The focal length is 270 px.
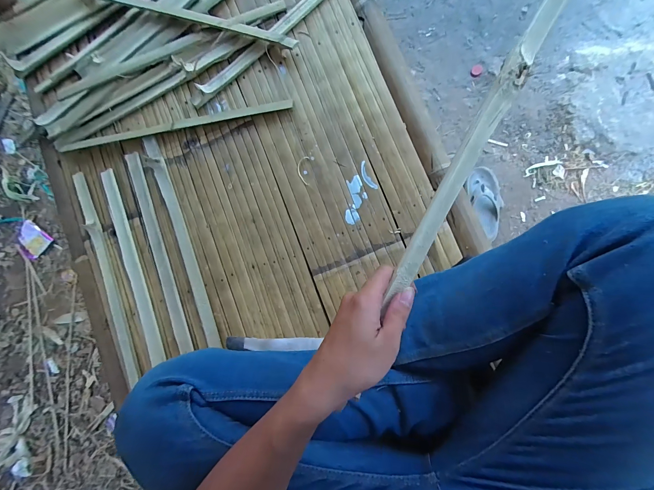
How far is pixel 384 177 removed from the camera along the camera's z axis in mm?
497

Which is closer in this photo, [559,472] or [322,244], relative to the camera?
[559,472]

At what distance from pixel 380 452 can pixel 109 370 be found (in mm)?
545

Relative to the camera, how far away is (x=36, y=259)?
1.394m

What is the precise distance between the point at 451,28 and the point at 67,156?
1.394 metres

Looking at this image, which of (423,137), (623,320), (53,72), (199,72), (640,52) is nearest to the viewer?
(623,320)

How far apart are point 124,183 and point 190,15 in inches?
13.88

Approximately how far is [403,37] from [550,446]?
141.3cm

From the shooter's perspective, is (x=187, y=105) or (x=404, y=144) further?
(x=187, y=105)

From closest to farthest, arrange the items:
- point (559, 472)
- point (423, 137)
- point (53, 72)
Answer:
1. point (559, 472)
2. point (423, 137)
3. point (53, 72)

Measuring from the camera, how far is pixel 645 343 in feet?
0.727

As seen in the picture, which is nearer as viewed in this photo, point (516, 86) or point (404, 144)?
point (516, 86)

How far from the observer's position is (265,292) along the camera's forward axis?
0.522 meters

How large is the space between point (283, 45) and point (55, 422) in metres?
1.848

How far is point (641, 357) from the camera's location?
22.3 centimetres

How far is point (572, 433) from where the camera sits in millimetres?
255

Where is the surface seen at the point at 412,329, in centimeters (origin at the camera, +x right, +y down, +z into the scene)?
(11.2, 11.0, 35.8)

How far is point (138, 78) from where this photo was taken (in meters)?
0.575

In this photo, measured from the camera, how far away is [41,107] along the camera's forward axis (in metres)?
0.606

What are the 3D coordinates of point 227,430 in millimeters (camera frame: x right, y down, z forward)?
(-112, 208, 307)

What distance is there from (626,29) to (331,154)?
1343 millimetres

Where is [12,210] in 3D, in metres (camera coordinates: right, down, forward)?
(-1.633, -0.182, 1.427)

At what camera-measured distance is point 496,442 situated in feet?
0.967
